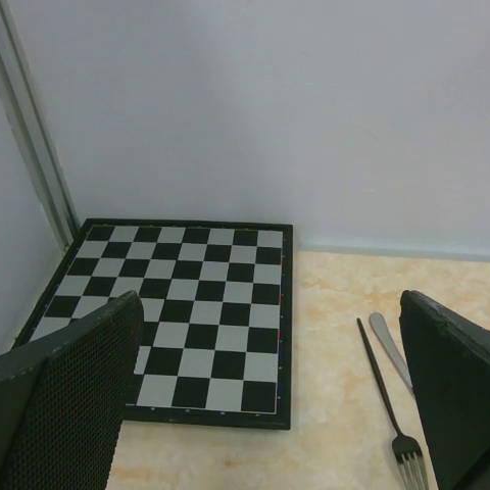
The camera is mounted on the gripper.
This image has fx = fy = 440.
Advance the TCP 5 in along its approach direction: would it remain short of the pale grey knife? Answer: Yes
What is the lateral distance, with direction, from the gripper tips to the fork? Answer: 5.2 in right or so.
What's the along-axis gap between the gripper tips and the fork? Answer: I'd say 1.7 in.
gripper to the pale grey knife: go left or go right? Answer: Right, I think.
